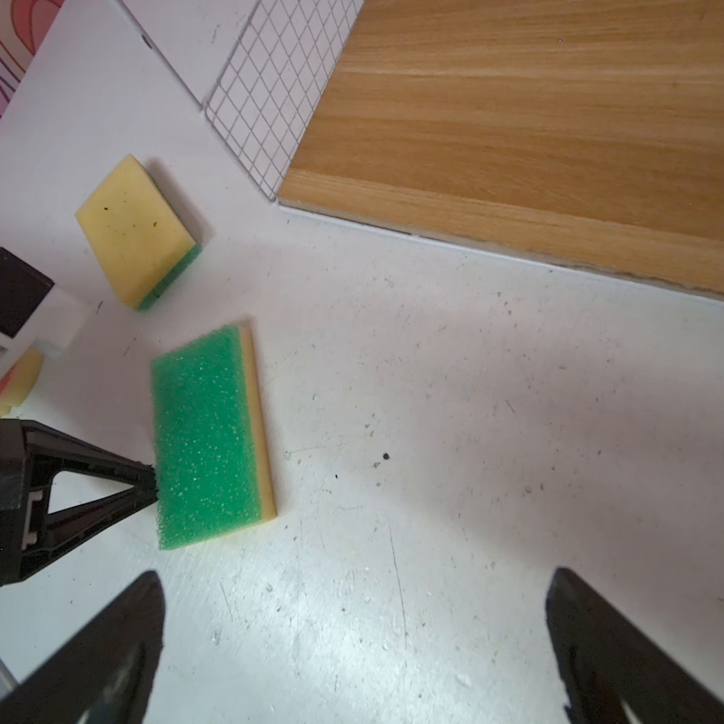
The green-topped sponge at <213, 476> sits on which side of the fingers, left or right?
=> Left.
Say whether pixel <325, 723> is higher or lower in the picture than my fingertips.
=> Lower.
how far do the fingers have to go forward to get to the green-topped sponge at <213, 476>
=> Roughly 5.1 inches.
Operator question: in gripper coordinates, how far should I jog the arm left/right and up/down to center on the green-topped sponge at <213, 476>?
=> 3.4 inches to the left, then 3.2 inches down.
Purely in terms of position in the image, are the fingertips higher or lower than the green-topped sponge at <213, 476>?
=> Lower.
